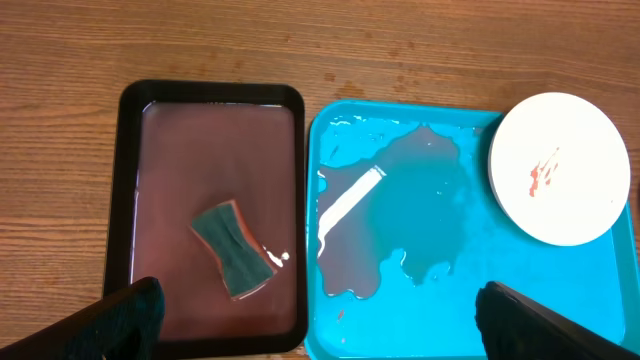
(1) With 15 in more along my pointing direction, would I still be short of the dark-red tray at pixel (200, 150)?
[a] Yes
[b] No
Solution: b
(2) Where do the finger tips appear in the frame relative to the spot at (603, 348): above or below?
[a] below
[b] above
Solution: b
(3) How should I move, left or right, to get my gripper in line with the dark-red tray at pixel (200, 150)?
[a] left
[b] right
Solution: a
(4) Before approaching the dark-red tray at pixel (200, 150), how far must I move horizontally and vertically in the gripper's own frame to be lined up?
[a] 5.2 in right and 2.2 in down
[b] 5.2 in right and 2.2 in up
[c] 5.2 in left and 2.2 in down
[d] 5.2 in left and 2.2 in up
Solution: c
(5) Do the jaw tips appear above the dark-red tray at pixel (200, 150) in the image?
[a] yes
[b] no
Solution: b
